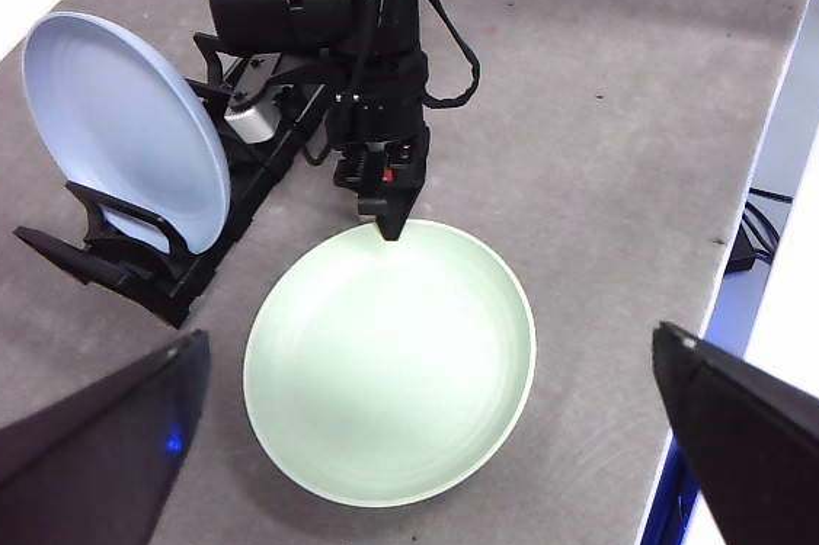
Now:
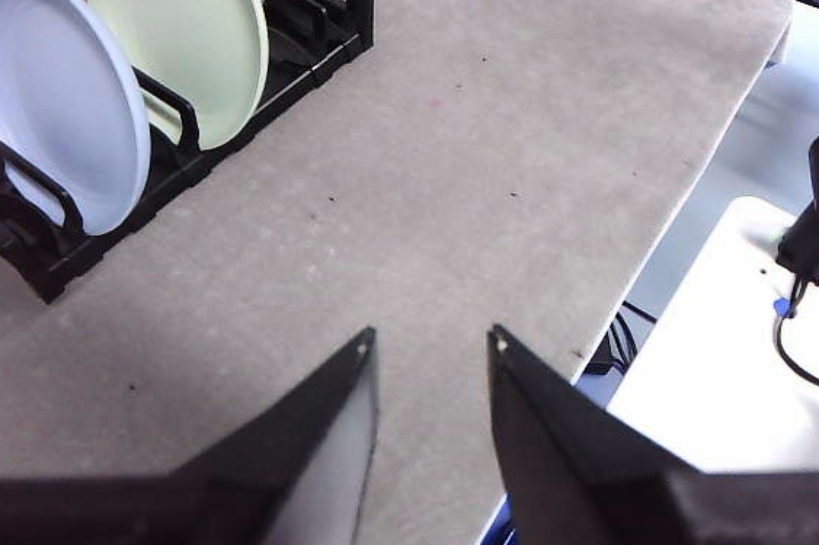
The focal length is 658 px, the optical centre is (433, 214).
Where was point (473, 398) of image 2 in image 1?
[615, 315]
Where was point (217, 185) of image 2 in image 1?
[300, 174]
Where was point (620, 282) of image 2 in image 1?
[745, 153]
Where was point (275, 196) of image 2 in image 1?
hidden
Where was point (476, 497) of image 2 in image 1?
[647, 415]
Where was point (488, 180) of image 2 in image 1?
[568, 91]
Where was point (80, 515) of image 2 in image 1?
on the gripper
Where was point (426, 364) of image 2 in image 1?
[556, 292]
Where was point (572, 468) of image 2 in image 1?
on the gripper
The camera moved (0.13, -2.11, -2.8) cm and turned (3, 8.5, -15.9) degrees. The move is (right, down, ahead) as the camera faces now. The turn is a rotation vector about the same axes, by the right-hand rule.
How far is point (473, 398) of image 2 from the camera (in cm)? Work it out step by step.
Match in image 1: (615, 315)
Lens distortion: small
With the camera's turn undone = (615, 315) rotated by (-3, -8.5, 15.9) degrees = (478, 379)
Parallax in y = 379 - 398 = -19 px
Pixels from centre = 379 - 214 = 165 px
Depth = (focal length * move down - pixels from centre * move ahead) / parallax = (658 * (-2.11) - 165 * (-2.8)) / (-19) = (-1388.38 - (-462)) / (-19) = -926.38 / (-19) = 48.8 cm
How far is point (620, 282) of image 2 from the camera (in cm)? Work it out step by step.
Match in image 1: (745, 153)
Lens distortion: small
With the camera's turn undone = (745, 153) rotated by (-3, -8.5, 15.9) degrees = (633, 259)
Parallax in y = 259 - 282 = -23 px
Pixels from centre = 259 - 214 = 45 px
Depth = (focal length * move down - pixels from centre * move ahead) / parallax = (658 * (-2.11) - 45 * (-2.8)) / (-23) = (-1388.38 - (-126)) / (-23) = -1262.38 / (-23) = 54.9 cm
